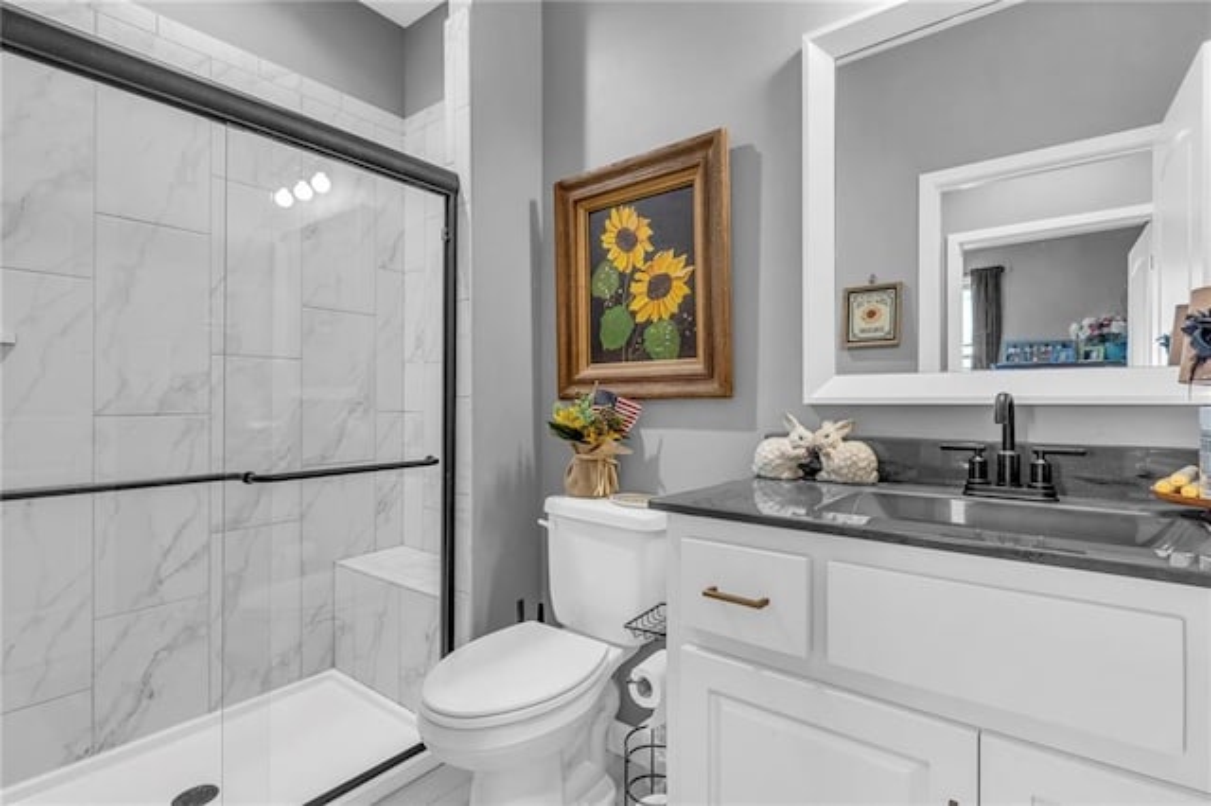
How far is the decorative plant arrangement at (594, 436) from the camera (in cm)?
171.6
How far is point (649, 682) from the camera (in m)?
1.388
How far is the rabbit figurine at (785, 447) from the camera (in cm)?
141.3
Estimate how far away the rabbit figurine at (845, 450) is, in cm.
135.3
